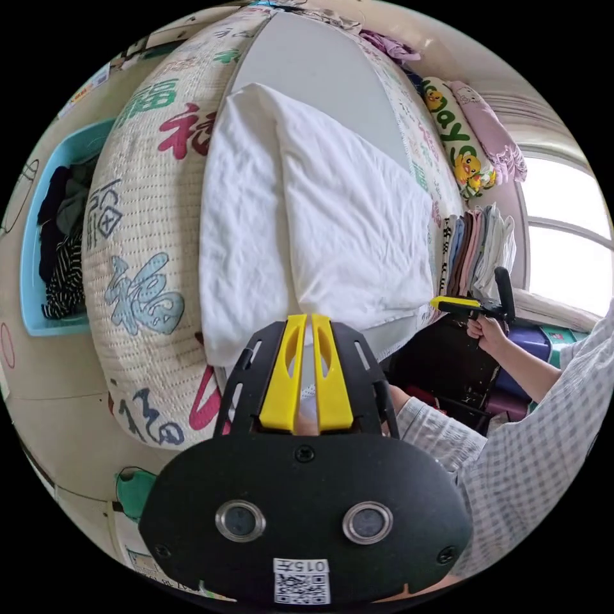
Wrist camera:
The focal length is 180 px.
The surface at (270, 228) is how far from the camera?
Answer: 6.3 in
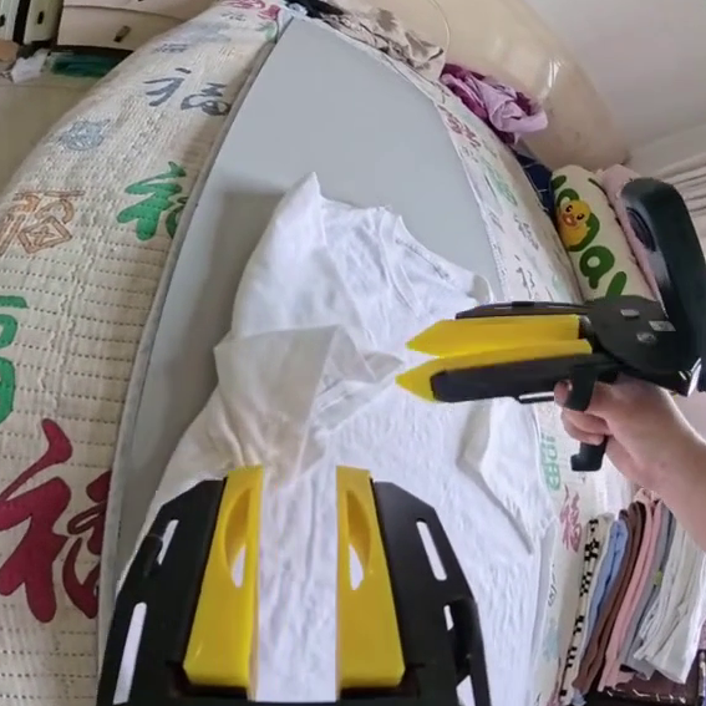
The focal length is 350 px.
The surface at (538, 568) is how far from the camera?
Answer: 13.6 in
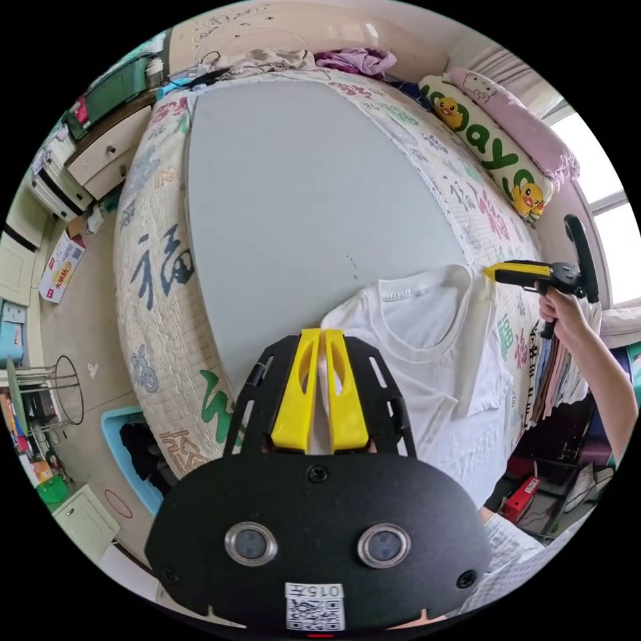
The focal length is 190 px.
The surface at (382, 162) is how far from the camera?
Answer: 10.3 in
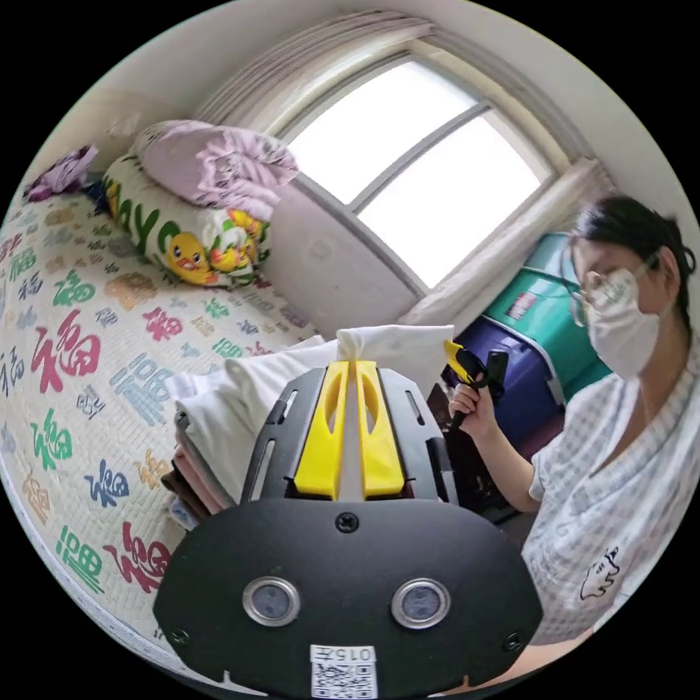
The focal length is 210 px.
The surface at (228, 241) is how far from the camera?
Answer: 26.5 in
